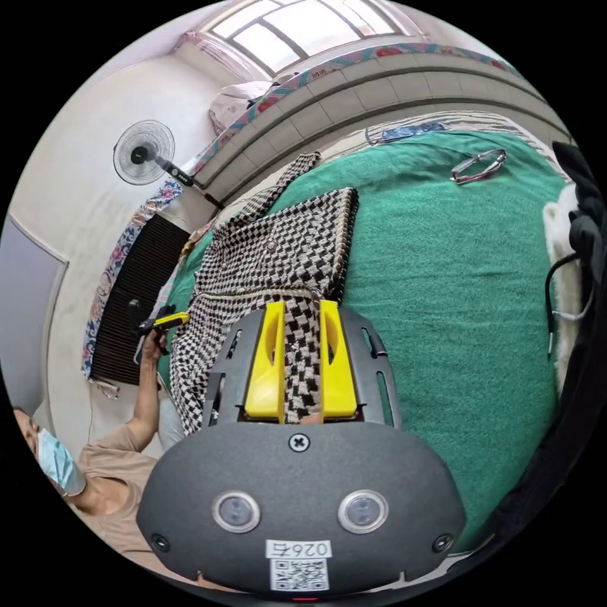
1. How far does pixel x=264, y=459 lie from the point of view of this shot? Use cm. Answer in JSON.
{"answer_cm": 3.9}
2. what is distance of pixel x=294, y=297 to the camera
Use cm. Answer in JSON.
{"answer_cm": 26.4}
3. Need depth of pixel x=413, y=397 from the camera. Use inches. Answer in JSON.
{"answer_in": 6.3}
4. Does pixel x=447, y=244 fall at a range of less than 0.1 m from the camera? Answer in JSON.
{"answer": false}
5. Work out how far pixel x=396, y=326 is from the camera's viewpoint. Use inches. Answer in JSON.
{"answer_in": 7.8}
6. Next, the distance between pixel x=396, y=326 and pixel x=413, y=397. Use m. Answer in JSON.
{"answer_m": 0.085}
